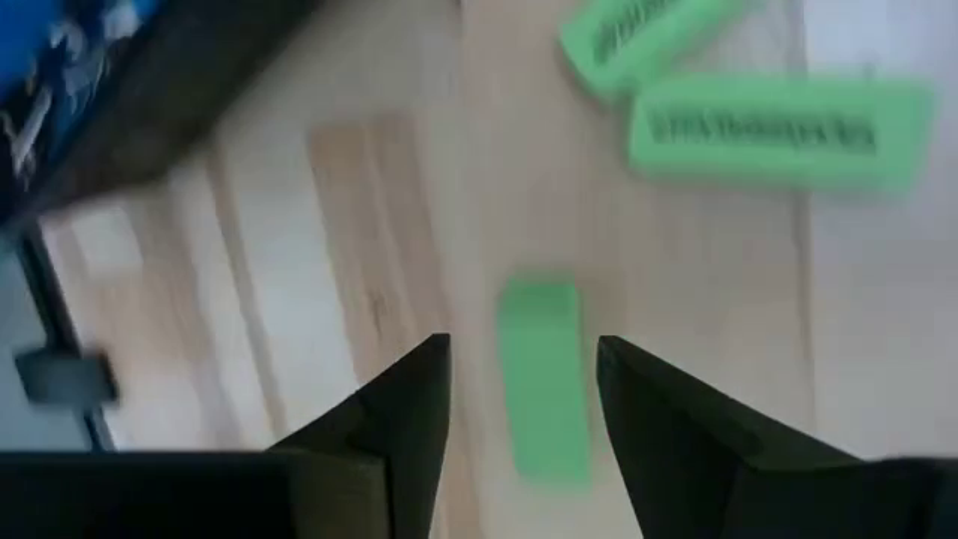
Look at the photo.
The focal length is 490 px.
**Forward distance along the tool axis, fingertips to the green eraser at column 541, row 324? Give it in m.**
0.022 meters

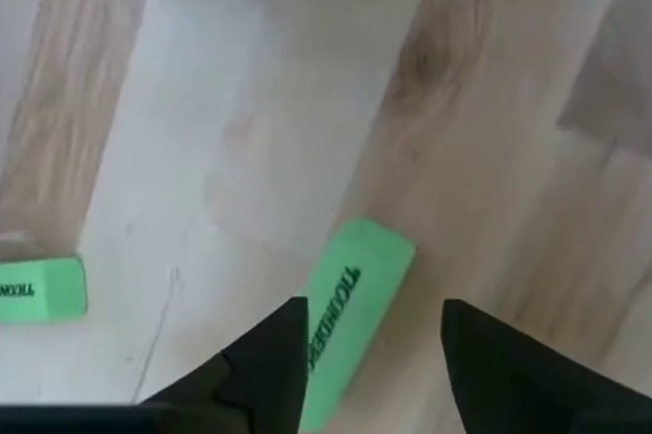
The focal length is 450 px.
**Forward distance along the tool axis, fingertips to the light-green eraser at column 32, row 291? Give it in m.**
0.041 meters

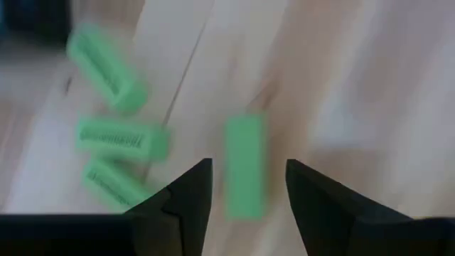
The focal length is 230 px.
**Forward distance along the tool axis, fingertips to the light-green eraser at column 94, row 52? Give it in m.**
0.060 meters

